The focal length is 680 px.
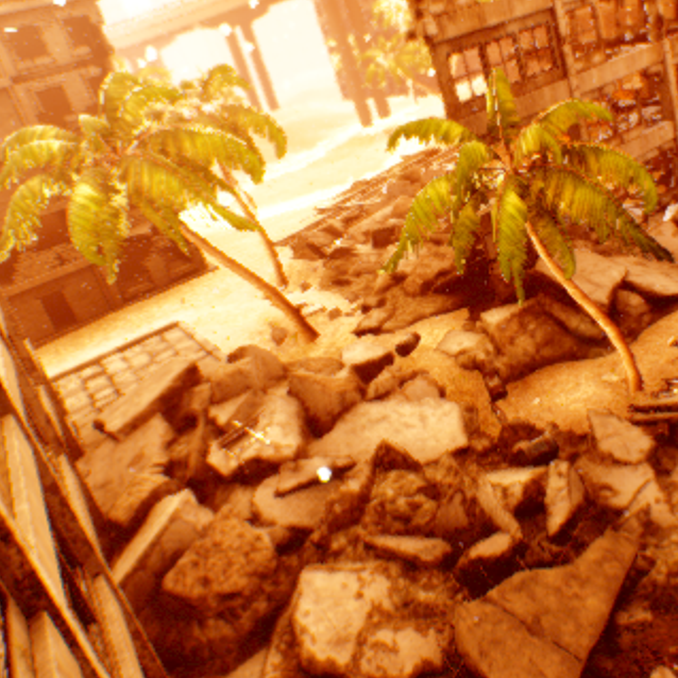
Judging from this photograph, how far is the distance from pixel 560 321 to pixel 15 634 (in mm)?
16988

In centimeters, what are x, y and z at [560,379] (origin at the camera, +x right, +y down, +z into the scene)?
(649, 116, 1933)

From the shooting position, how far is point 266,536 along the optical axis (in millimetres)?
15067

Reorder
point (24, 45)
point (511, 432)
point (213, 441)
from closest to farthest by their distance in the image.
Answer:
point (511, 432) < point (213, 441) < point (24, 45)

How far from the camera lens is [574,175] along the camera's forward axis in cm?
1352

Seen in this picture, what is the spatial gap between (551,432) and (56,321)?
1233 inches

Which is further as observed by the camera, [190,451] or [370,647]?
[190,451]

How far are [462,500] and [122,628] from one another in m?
6.19

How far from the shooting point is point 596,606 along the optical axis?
37.4 ft

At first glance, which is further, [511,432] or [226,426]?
[226,426]

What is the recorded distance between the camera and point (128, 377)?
28.8m

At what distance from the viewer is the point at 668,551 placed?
1279 cm

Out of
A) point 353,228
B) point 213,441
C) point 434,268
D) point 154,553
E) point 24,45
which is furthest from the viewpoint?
point 24,45

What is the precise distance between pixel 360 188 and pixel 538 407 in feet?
112

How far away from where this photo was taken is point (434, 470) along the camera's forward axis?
16.4 metres

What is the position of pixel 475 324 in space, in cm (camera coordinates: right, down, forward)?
(480, -57, 2328)

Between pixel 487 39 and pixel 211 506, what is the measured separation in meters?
14.7

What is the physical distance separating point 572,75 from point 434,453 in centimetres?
1299

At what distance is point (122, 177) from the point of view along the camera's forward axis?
23.0 metres

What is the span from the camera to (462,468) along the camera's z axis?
16.9m

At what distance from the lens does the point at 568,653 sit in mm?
10904

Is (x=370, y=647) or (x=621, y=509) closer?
(x=370, y=647)

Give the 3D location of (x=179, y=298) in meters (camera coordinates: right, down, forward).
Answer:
(-7.95, -2.43, 38.25)
